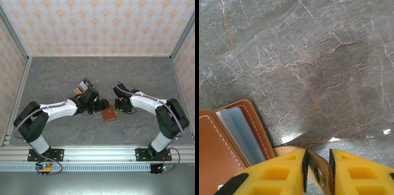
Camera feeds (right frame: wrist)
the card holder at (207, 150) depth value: 9.3 centimetres.
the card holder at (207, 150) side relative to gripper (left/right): Left.
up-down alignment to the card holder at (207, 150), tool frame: Up: 0.3 centimetres.
